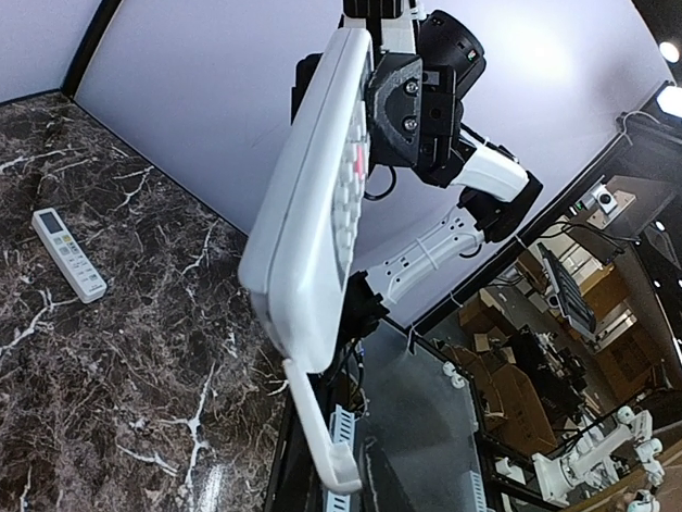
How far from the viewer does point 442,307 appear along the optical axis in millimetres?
850

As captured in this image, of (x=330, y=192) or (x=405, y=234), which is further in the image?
(x=405, y=234)

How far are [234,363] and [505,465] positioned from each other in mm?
679

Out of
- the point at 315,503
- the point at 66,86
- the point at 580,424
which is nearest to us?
the point at 315,503

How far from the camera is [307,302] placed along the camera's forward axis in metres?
0.075

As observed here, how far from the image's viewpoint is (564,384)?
2.961 metres

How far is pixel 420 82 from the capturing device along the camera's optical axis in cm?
19.2

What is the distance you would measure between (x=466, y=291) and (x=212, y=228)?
0.564 meters

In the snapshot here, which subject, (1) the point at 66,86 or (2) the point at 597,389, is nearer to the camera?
(1) the point at 66,86

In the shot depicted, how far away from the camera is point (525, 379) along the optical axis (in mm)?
2069

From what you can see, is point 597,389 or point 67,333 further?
point 597,389

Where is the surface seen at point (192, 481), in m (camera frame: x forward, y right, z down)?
(0.326, -0.157, 0.240)

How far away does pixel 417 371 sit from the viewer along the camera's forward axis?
0.813 metres

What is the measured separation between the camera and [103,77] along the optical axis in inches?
25.39

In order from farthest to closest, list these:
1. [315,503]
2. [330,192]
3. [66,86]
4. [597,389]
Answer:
[597,389]
[66,86]
[330,192]
[315,503]

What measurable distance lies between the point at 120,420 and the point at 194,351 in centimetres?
15.0

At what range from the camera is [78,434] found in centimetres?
27.3

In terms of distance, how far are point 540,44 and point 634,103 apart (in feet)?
0.877

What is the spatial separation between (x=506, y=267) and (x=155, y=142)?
2.689 feet

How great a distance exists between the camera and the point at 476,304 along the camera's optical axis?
356.3 cm

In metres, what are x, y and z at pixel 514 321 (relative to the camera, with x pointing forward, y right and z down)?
(3.556, 1.803, 0.673)

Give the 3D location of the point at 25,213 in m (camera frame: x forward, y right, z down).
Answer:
(0.376, -0.426, -0.058)

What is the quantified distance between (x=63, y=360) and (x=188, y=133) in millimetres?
539
